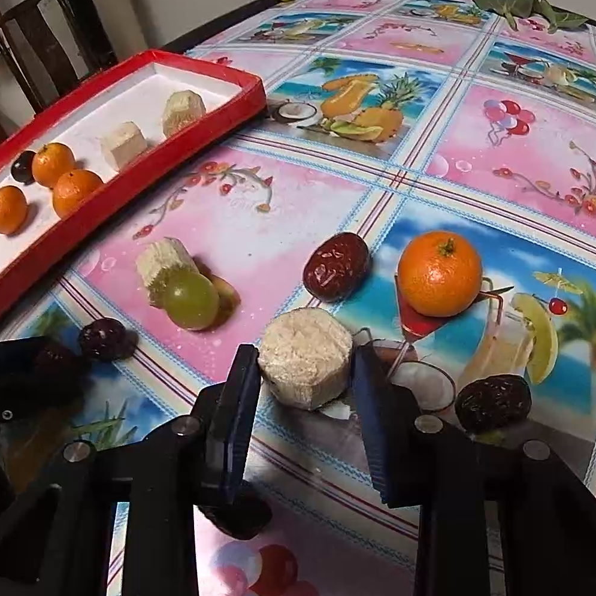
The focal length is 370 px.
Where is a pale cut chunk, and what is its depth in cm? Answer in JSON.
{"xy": [304, 363], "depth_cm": 11.0}
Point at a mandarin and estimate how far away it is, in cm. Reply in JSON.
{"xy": [439, 272], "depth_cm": 12.8}
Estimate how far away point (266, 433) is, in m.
0.125
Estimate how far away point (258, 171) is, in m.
0.217
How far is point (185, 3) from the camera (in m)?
1.461
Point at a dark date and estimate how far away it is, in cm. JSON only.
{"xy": [492, 402], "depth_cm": 10.5}
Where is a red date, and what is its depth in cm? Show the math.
Pixel: (335, 265)
Opposite edges: (311, 295), (364, 242)
Span in the image = √((364 − 311)² + (295 − 242)²) = 75 px
True span ≈ 3.1 cm
Distance from the camera = focal length × true span / span in the image = 370 × 3.1 / 75 = 15.3 cm
